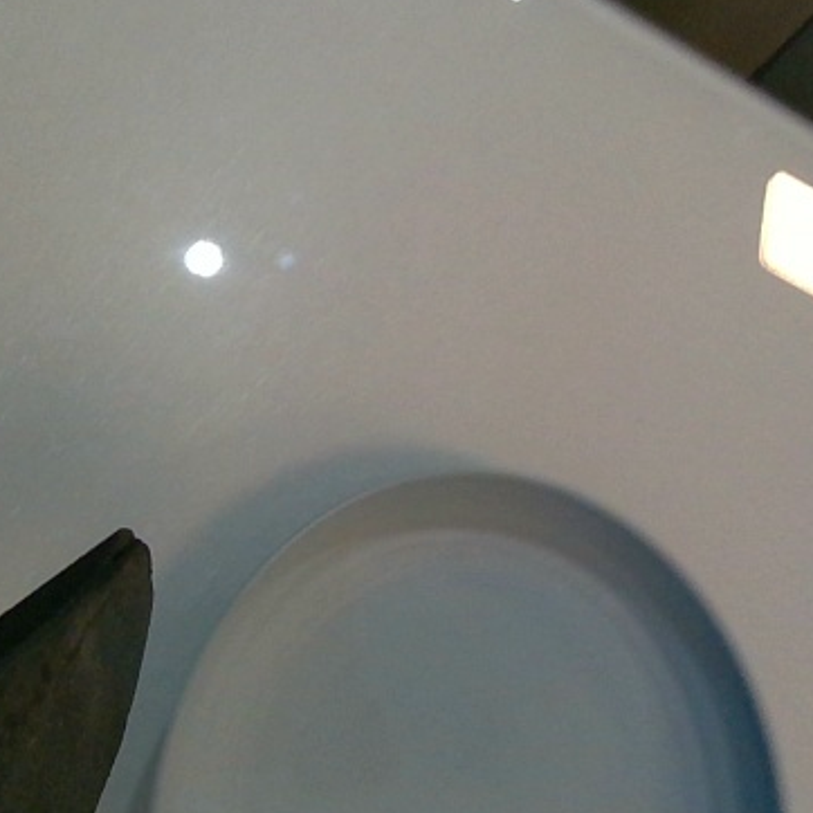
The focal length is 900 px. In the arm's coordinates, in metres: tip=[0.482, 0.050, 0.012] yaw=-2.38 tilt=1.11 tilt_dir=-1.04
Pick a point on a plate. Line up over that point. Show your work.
Plate: pixel (468, 697)
Where the gripper would land: (182, 757)
Gap right in the picture ≈ 0.084 m
Gap up in the picture ≈ 0.023 m
Picture right, in the arm's axes = (cos(yaw), sin(yaw)) = (cos(-2.38), sin(-2.38)) = (-0.724, -0.690)
Picture up, in the arm's axes = (-sin(yaw), cos(yaw)) = (0.690, -0.724)
Move = gap right × picture right + gap up × picture up = 0.084 × (-0.724, -0.690) + 0.023 × (0.690, -0.724) = (-0.045, -0.075) m
Goal = tip + move = (0.482, 0.050) + (-0.045, -0.075) = (0.437, -0.025) m
Length of the move = √((-0.045)² + (-0.075)²) = 0.087 m
Already lined up (within 0.02 m)? 0.087 ≥ 0.02, so no
